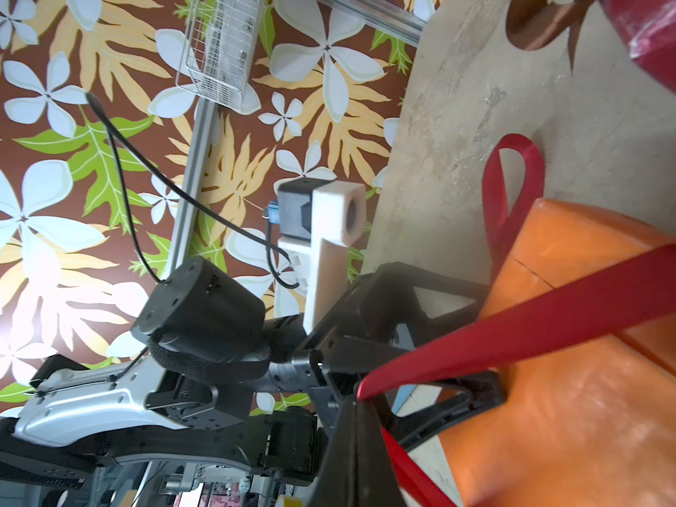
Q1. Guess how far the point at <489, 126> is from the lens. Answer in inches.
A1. From where the picture was taken, the point at <489, 126> is about 11.9 inches away.

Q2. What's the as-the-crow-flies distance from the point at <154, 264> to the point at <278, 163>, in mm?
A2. Between the point at <154, 264> and the point at <278, 163>, the distance is 347 millimeters.

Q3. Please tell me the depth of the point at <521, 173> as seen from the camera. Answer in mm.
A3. The depth of the point at <521, 173> is 242 millimeters.

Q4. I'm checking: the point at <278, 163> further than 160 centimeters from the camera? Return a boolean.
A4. False

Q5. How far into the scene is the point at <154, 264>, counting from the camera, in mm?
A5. Looking through the camera, the point at <154, 264> is about 657 millimeters away.

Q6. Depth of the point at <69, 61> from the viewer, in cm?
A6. Seen from the camera, the point at <69, 61> lies at a depth of 58.0 centimeters.

